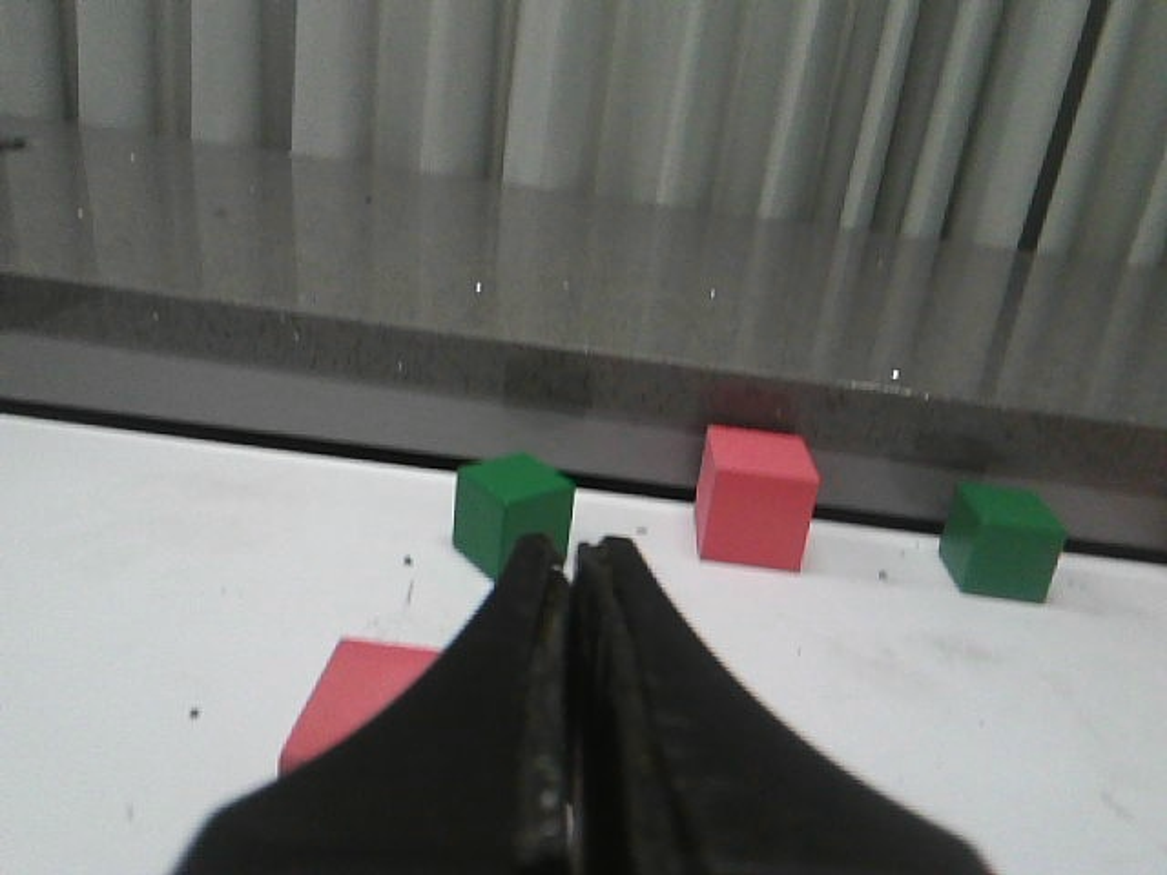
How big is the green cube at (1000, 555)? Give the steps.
Real size ~ 6.4 cm
Opposite edges: (995, 594), (1010, 490)
Size in pixels = sqrt((1010 - 995)**2 + (594 - 490)**2) = 105 px
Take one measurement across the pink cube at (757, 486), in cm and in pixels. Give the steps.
Real size ~ 8.3 cm
Opposite edges: (747, 564), (765, 432)
Size in pixels = sqrt((765 - 747)**2 + (564 - 432)**2) = 133 px
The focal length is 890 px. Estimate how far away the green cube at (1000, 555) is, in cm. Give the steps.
Depth = focal length * real size / size in pixels = 890 * 6.4 / 105 = 54.2 cm
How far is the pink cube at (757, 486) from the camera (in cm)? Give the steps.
Depth = focal length * real size / size in pixels = 890 * 8.3 / 133 = 55.5 cm
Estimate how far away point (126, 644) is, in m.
0.41
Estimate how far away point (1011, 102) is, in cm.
111.2
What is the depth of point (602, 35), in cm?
112.5
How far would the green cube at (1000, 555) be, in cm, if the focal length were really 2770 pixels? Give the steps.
Depth = focal length * real size / size in pixels = 2770 * 6.4 / 105 = 168.8 cm
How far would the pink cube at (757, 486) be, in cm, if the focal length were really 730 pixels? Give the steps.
Depth = focal length * real size / size in pixels = 730 * 8.3 / 133 = 45.6 cm
